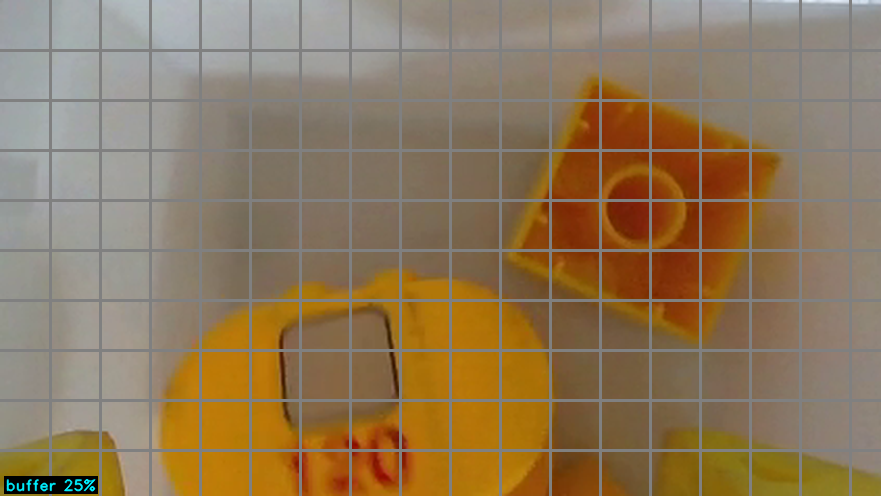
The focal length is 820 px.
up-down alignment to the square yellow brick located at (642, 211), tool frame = up: 0.008 meters
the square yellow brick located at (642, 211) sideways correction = right: 0.042 meters
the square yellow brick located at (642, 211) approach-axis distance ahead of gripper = 0.047 meters
